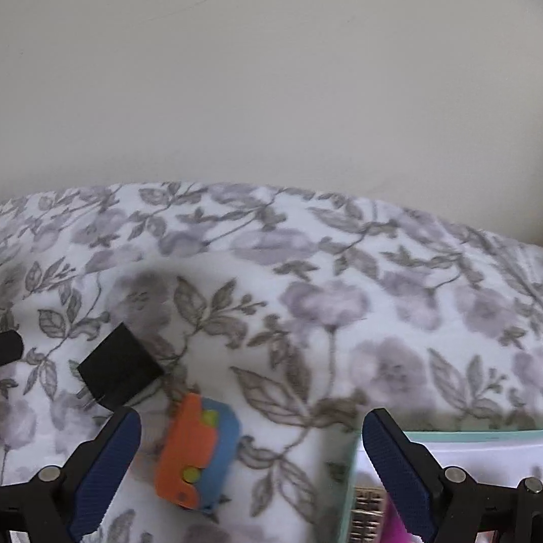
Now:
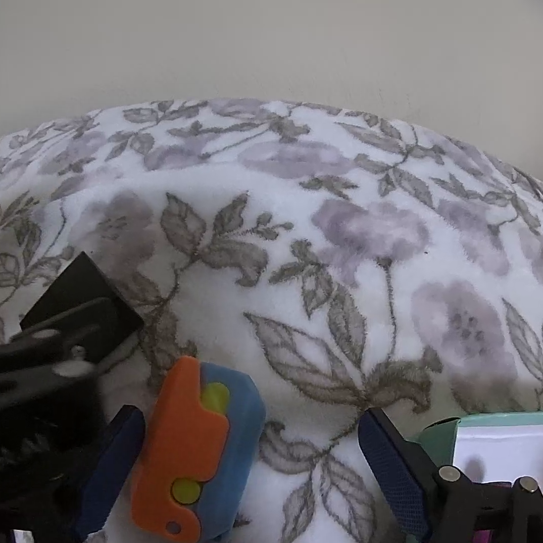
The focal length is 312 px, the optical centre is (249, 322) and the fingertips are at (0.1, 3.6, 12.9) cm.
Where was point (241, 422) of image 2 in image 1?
[226, 434]
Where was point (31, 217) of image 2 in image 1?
[72, 285]
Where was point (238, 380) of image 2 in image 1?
[225, 408]
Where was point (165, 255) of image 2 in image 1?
[178, 324]
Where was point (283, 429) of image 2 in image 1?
[253, 440]
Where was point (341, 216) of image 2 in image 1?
[300, 296]
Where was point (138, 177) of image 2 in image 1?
[155, 260]
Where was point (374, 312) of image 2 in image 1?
[319, 364]
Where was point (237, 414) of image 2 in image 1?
[224, 429]
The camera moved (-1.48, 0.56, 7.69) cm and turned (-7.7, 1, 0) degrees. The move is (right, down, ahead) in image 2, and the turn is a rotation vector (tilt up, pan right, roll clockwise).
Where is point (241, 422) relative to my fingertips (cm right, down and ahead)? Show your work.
In image 1: (226, 434)
Lens distortion: too large to triangulate
Estimated depth: about 11.0 cm
Right of the camera: about -0.3 cm
Down from the camera: about 3.7 cm
From the fingertips = (right, down, depth) - fingertips = (-0.3, 3.7, 11.0) - (0.1, 3.6, 12.9) = (-0.4, 0.1, -1.9) cm
Would closing now pinch that exact spot? yes
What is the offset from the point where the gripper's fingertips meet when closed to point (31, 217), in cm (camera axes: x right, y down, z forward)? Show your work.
In image 1: (72, 285)
Lens distortion: too large to triangulate
Estimated depth: about 18.2 cm
Right of the camera: about -16.3 cm
Down from the camera: about -7.9 cm
From the fingertips = (right, down, depth) - fingertips = (-16.3, -7.9, 18.2) - (0.1, 3.6, 12.9) = (-16.4, -11.5, 5.3) cm
Would closing now pinch that exact spot? no
